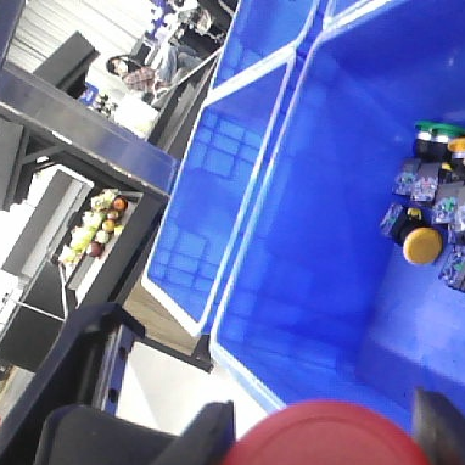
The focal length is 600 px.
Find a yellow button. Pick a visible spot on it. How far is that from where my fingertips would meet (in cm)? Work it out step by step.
Where the fingertips would meet: at (328, 442), depth ≈ 11.7 cm
Yellow button: at (423, 244), depth ≈ 55.9 cm
Ahead = object depth − fingertip depth = 55.9 − 11.7 = 44.2 cm
Right of the fingertips ≈ 10.0 cm
Down from the fingertips ≈ -6.4 cm
Total distance = √(ahead² + right² + down²) = √(44.2² + 10.0² + (-6.4)²) = 45.8 cm
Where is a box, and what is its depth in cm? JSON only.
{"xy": [325, 317], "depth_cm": 61.5}
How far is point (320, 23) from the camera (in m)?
0.629
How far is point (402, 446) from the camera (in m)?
0.091
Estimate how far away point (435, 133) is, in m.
0.571
